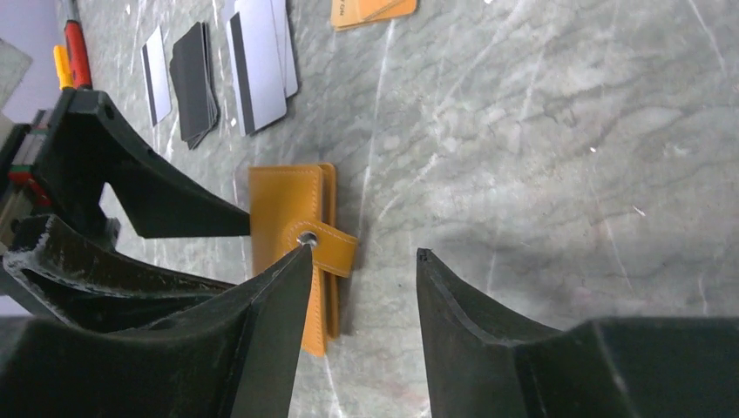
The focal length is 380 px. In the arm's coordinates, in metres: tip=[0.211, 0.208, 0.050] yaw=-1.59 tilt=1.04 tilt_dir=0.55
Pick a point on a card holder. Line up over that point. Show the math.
Card holder: at (291, 189)
Where the gripper would land: (422, 243)
Error right in the picture: about -0.072 m
Error up in the picture: about 0.026 m
Picture right, in the arm's axes = (cos(yaw), sin(yaw)) = (cos(-1.59), sin(-1.59)) = (-0.019, -1.000)
Picture up, in the arm's axes = (-sin(yaw), cos(yaw)) = (1.000, -0.019)
Move = error right * picture right + error up * picture up = -0.072 * (-0.019, -1.000) + 0.026 * (1.000, -0.019) = (0.027, 0.072) m
Target = tip + move = (0.211, 0.208) + (0.027, 0.072) = (0.238, 0.280) m
Length of the move = sqrt(0.027^2 + 0.072^2) = 0.077 m
Lined up already (within 0.02 m)? 0.077 >= 0.02, so no
